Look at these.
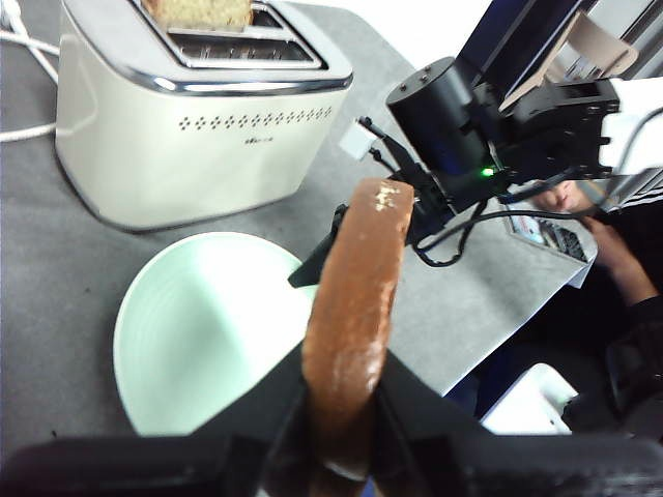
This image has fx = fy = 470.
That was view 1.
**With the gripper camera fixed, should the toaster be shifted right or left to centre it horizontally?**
right

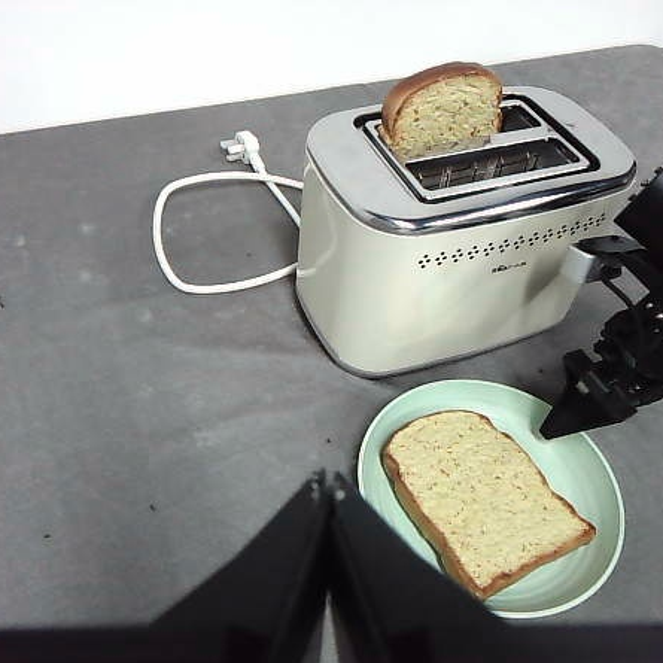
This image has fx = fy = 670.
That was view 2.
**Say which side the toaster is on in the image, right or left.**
right

